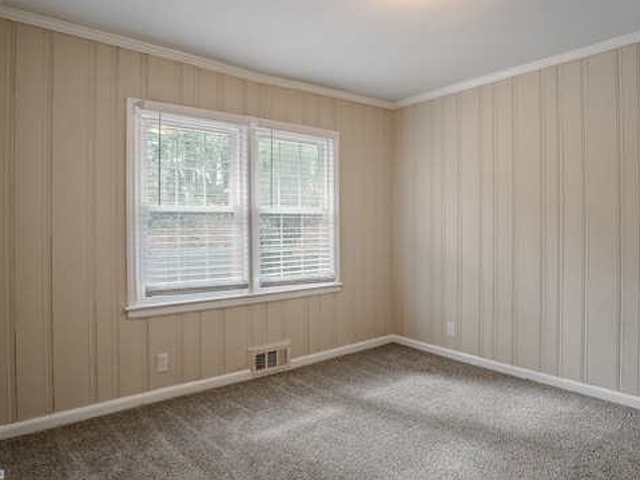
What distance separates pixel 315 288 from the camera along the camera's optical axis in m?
4.06

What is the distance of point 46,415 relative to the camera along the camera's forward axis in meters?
2.88

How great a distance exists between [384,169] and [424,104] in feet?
2.51

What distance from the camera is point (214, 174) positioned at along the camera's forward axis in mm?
3468

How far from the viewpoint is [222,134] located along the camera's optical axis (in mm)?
3497

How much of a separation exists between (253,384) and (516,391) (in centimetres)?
203

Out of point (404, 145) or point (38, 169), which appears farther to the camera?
point (404, 145)

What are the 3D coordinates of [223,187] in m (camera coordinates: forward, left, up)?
(3.51, 0.75, 0.42)

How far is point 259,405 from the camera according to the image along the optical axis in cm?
315

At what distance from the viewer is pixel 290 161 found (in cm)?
390

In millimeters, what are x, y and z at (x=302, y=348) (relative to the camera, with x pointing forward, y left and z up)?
(4004, 145, -970)

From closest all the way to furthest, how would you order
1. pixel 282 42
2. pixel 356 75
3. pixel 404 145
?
pixel 282 42 < pixel 356 75 < pixel 404 145

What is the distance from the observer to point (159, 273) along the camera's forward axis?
10.7 ft

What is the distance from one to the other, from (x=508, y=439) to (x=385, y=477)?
0.85 m

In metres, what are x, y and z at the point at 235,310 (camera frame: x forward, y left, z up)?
(3.61, 0.67, -0.56)

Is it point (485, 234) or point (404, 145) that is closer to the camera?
point (485, 234)

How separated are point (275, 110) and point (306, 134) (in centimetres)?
35

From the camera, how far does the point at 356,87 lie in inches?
160

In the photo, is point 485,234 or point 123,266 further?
point 485,234

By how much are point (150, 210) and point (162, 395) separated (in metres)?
1.32

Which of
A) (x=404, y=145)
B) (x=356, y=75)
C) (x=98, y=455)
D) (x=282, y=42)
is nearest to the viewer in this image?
(x=98, y=455)

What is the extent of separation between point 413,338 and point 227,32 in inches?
128

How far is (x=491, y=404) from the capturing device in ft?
9.93
